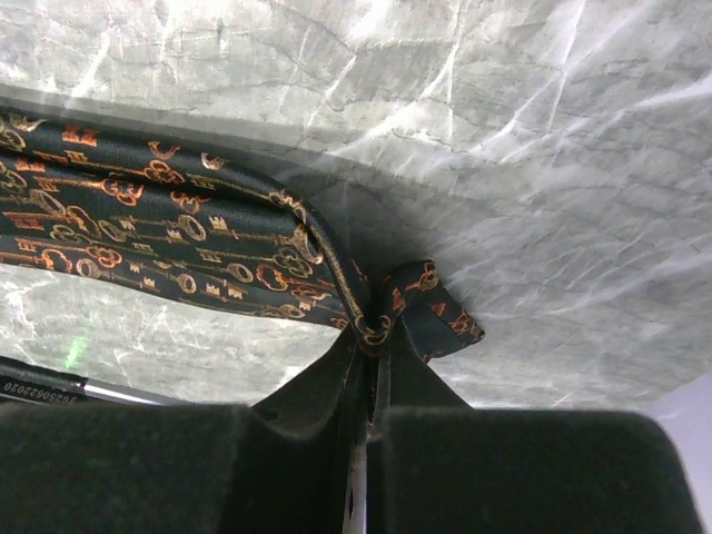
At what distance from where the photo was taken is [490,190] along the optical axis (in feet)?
0.407

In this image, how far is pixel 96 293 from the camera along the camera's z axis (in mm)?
193

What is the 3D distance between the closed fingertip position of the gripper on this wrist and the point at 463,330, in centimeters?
3.6

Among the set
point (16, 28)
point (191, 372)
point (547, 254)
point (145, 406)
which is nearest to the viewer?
point (145, 406)

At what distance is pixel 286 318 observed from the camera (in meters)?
0.186

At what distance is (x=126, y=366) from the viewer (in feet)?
0.783

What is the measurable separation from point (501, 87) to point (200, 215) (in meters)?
0.087

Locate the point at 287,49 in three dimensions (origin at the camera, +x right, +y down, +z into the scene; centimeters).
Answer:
(-1.5, -4.7, 10.5)

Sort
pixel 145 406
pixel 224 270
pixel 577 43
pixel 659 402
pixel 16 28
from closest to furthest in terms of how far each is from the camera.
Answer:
pixel 145 406 → pixel 577 43 → pixel 16 28 → pixel 224 270 → pixel 659 402

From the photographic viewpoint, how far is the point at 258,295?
0.168 m

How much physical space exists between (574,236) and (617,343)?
58 millimetres

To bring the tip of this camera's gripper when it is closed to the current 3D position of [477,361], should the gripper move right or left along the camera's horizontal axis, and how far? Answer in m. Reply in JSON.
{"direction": "right", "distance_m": 0.041}

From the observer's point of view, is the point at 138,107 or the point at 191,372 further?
the point at 191,372

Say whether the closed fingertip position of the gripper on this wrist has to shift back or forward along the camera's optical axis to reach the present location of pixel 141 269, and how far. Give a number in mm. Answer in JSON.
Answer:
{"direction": "forward", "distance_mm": 19}

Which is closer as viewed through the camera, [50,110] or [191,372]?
[50,110]

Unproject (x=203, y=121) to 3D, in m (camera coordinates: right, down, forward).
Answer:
(-0.038, -0.036, 0.124)

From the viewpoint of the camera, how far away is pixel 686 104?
97 millimetres

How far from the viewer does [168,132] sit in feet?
0.421

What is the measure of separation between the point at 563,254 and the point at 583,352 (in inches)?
2.15

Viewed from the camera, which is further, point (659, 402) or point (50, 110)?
point (659, 402)

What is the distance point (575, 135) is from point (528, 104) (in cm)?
1.4

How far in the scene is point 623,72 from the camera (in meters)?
0.095

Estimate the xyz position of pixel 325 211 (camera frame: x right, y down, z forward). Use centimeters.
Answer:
(-0.8, -1.6, 14.0)

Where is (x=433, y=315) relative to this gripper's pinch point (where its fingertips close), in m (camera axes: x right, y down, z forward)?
(0.019, -0.002, 0.009)

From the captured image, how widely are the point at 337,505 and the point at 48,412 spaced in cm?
3.8

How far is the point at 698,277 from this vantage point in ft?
0.440

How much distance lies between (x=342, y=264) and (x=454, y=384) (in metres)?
0.098
